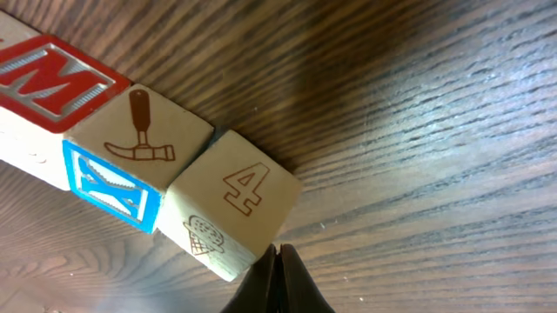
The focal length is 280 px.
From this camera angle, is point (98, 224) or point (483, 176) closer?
point (483, 176)

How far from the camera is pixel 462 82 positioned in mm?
65

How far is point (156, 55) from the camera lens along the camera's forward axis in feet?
0.28

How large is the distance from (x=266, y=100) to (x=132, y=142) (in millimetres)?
42

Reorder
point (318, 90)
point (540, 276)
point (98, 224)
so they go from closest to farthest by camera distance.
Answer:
point (318, 90)
point (540, 276)
point (98, 224)

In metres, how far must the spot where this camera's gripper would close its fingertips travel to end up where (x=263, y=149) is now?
0.04

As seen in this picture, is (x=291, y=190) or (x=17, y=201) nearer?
(x=291, y=190)

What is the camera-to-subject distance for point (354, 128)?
0.08m

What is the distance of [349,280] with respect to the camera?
0.14 meters

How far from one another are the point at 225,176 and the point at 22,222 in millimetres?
251

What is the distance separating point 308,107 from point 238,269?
5.3 centimetres

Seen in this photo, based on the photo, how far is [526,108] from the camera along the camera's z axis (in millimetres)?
65

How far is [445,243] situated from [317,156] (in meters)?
0.06

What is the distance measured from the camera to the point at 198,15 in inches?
2.90

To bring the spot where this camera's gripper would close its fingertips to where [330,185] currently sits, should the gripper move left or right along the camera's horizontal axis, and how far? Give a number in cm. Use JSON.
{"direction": "right", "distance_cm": 1.9}

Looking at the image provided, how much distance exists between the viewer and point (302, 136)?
3.53 inches

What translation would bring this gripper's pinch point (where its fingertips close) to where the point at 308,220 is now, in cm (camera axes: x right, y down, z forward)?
(1.4, -0.8, 2.3)

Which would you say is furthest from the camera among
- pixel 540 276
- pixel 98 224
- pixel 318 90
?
pixel 98 224

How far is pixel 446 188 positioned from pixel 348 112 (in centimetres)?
3.9

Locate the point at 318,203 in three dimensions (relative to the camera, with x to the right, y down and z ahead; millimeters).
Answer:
(16, 18, 109)

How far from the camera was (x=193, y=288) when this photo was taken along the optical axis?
21.5cm

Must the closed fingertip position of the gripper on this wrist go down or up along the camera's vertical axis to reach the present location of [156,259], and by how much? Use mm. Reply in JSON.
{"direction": "down", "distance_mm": 39}

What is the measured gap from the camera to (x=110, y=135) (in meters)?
0.08

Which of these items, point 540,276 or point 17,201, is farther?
point 17,201

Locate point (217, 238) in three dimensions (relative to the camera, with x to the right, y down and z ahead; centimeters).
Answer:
(-1.7, 2.4, 8.2)

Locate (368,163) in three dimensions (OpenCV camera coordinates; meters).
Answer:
(0.029, 0.003, 0.089)

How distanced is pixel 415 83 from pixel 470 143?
2.3 cm
